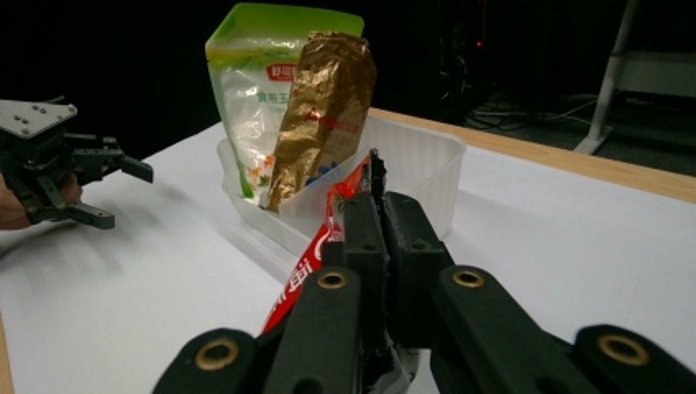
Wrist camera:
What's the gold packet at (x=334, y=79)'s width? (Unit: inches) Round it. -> I'd estimate 3 in.
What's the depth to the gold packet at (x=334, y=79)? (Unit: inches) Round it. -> 13 in.
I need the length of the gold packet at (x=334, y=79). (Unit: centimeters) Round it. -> It comes to about 14 cm.
